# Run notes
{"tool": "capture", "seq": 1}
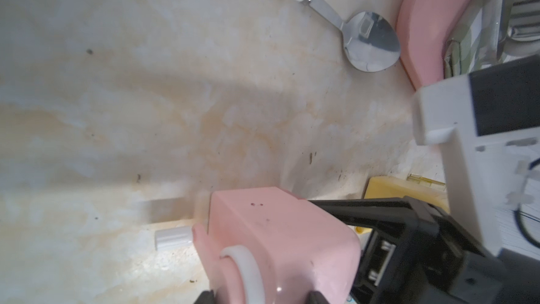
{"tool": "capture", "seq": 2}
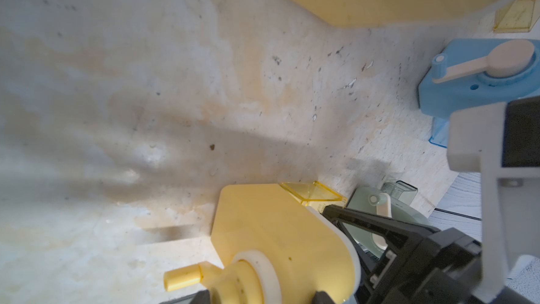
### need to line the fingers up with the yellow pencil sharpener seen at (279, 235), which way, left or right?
Right.

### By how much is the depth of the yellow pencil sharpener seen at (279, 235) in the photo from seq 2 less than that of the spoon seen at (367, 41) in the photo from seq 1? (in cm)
4.8 cm.

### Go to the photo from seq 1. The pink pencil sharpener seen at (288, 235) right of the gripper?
Yes.

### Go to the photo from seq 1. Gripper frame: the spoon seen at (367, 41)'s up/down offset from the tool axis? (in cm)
Up by 10.3 cm.

